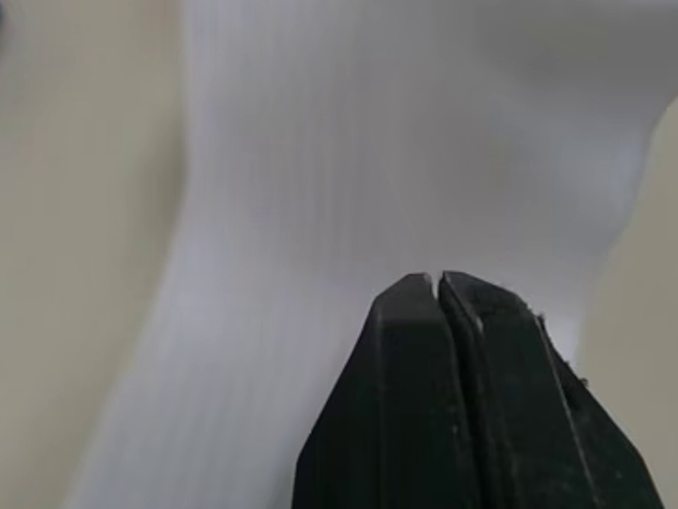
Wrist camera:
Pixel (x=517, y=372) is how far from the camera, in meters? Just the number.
0.068
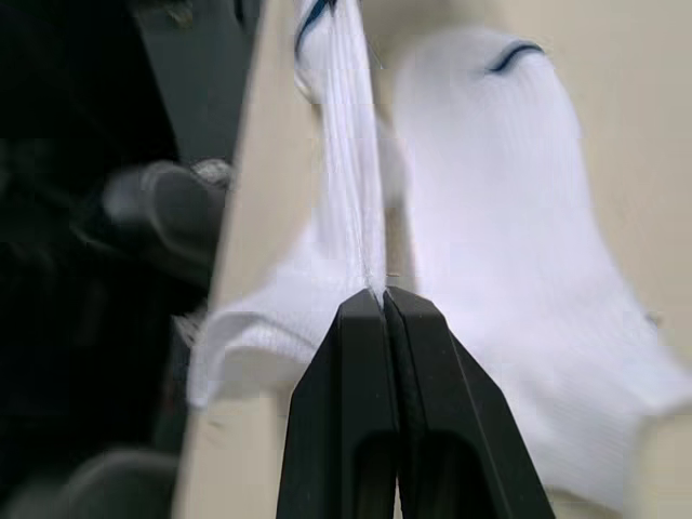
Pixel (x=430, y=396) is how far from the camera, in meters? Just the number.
0.061
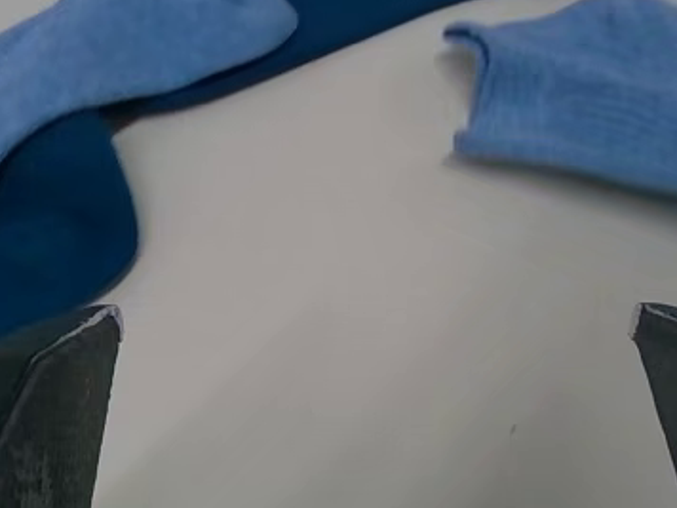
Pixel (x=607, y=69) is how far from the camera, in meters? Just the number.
0.222
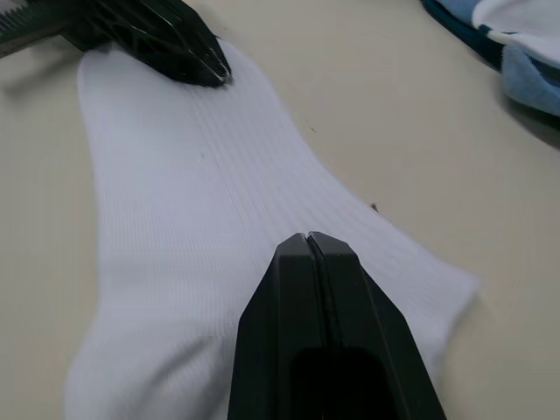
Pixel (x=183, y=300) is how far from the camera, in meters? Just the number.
0.087
